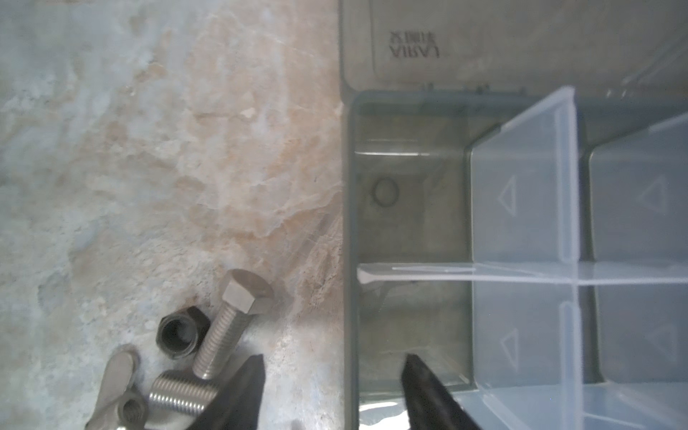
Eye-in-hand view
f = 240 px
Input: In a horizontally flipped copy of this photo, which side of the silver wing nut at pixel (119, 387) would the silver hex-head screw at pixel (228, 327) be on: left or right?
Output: left
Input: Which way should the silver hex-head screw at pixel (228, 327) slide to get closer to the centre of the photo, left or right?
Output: right
